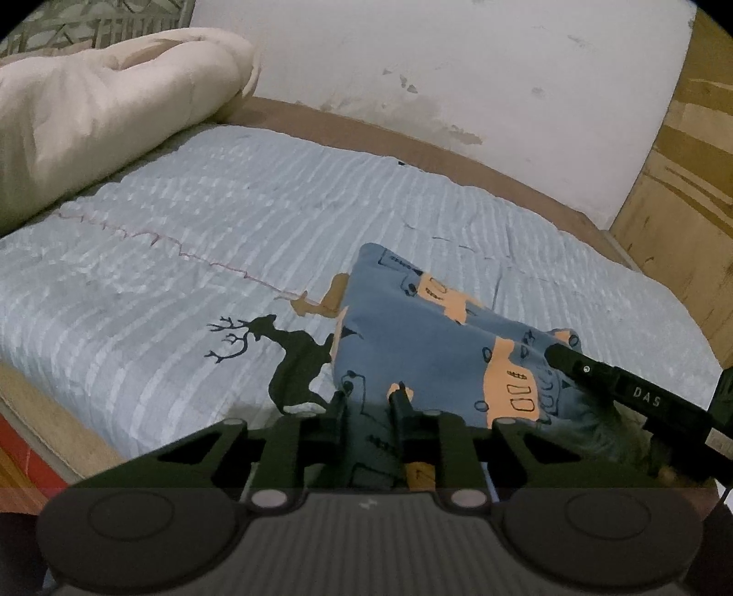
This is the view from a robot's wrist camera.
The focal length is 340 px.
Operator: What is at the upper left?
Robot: It is a rolled or folded cream duvet.
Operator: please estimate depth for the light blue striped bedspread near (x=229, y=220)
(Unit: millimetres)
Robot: 300
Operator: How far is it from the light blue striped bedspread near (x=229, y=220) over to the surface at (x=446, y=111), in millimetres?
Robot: 1217
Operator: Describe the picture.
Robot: A black gripper is over a bed with a light, striped, deer-printed sheet, a crumpled blue cloth with orange vehicle-like prints, and a thick cream bedding roll against the far left side.
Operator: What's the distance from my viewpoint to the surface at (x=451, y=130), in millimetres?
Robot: 1213
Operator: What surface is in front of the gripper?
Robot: It is a bed covered with a light blue striped sheet.
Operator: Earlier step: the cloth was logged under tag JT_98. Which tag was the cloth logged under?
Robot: JT_98
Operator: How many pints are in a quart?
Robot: Two pints
